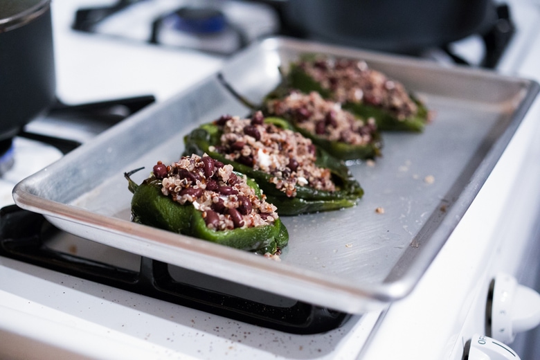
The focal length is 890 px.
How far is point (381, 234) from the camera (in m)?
0.580
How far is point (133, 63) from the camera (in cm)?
80.2
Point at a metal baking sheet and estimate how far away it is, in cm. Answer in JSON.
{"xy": [317, 241], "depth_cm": 57.1}
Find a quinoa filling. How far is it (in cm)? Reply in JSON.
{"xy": [215, 192], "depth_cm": 53.5}
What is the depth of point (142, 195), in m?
0.539
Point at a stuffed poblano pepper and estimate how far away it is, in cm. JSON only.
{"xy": [278, 163], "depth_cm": 60.6}
